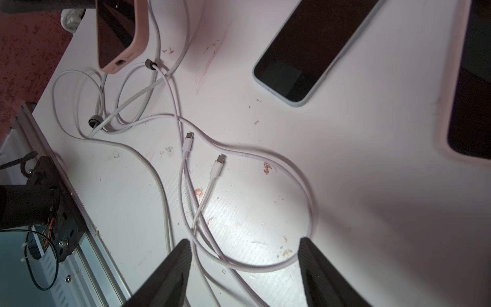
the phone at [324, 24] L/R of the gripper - right
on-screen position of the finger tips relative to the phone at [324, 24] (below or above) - below
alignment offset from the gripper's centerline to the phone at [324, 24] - right 8.6 cm, up 11.8 cm
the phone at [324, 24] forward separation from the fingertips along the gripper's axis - 15.8 cm
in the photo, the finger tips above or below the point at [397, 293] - above
